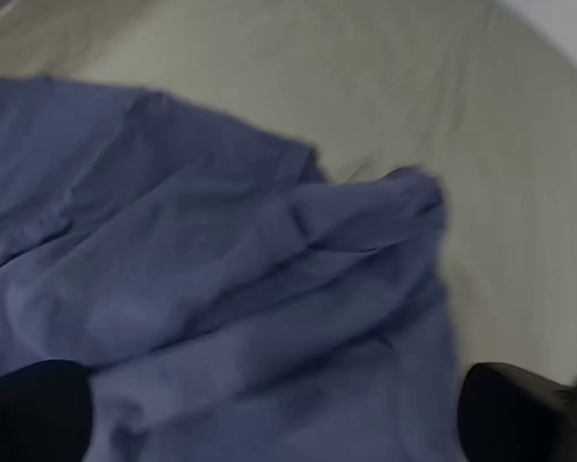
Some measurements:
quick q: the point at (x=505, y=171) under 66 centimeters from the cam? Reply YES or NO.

YES

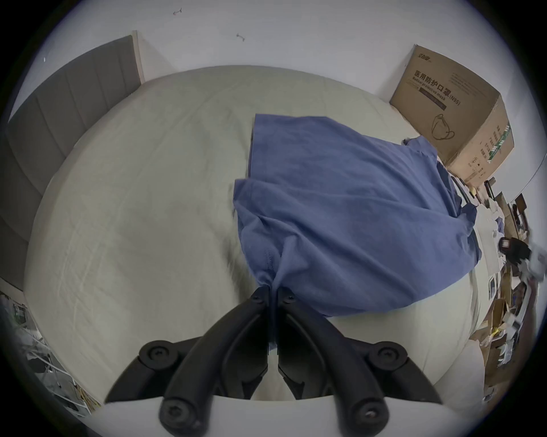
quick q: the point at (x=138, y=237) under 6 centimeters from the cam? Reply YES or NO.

NO

